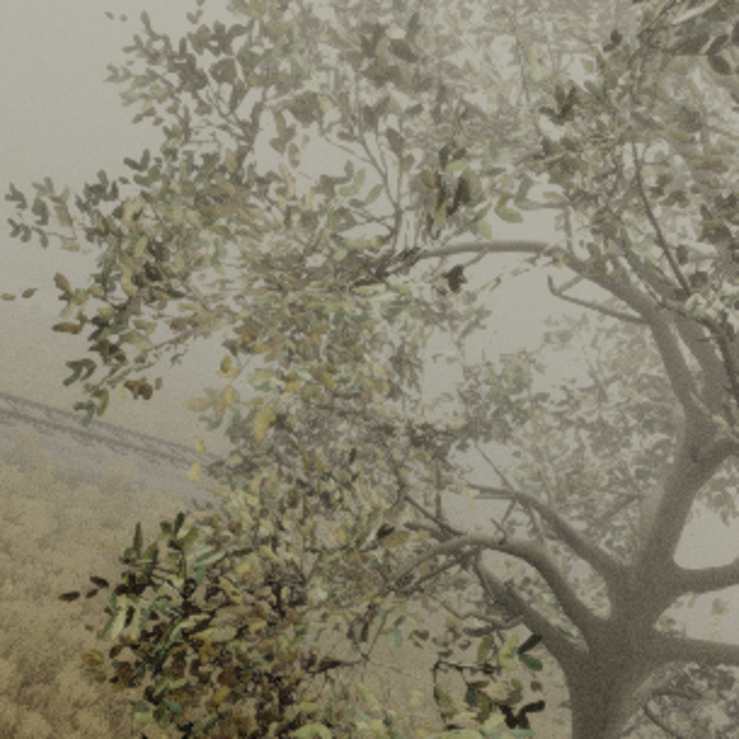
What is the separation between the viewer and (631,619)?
9.36 metres

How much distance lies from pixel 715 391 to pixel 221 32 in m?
7.10

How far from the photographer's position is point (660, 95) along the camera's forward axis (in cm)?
633

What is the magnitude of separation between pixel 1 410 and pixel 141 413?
11.6 m

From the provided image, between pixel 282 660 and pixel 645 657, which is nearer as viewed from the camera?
pixel 282 660

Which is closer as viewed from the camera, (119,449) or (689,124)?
(689,124)

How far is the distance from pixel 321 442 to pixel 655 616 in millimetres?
5785

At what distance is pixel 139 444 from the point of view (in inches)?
907

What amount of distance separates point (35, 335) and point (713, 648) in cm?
3305

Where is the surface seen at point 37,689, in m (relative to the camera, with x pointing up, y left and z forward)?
(-3.54, 3.76, 9.75)

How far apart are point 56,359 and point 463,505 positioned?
31.1 m

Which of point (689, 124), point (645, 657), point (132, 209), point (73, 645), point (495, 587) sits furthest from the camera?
point (73, 645)

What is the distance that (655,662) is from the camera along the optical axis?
9270 millimetres

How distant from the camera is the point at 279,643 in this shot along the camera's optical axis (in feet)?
20.7

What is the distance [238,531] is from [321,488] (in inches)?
51.3

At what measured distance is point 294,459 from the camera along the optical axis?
12304 mm

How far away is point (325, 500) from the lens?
29.6 ft

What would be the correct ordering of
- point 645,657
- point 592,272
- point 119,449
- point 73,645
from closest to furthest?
point 592,272, point 645,657, point 73,645, point 119,449

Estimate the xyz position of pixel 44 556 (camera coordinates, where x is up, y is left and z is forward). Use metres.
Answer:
(-2.91, 5.29, 13.65)

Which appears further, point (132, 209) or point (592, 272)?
point (592, 272)

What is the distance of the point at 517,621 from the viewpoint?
31.5 feet

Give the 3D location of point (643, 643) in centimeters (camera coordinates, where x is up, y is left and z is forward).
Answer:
(-305, -318, 933)

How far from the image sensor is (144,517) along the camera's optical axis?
17.9m
